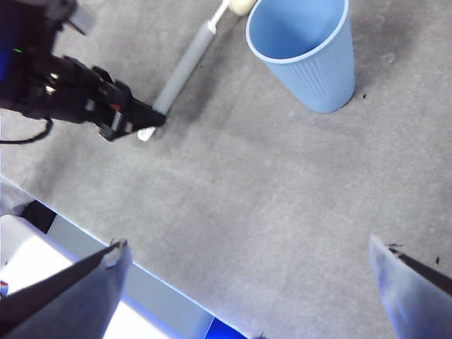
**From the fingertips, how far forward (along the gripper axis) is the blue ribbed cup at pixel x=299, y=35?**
~23.9cm

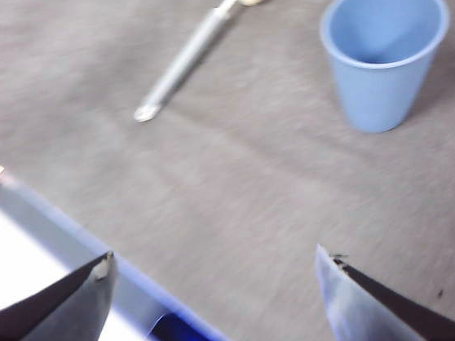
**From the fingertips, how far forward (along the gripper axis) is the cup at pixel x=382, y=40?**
~21.9cm

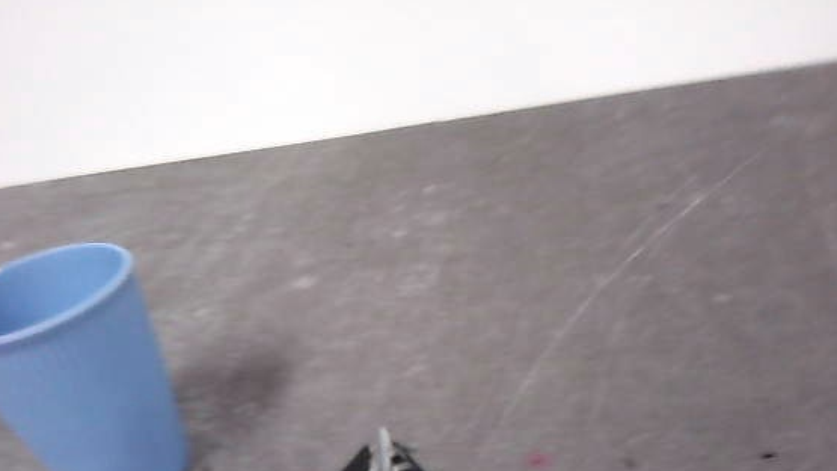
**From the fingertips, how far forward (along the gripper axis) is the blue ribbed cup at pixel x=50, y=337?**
~12.5cm

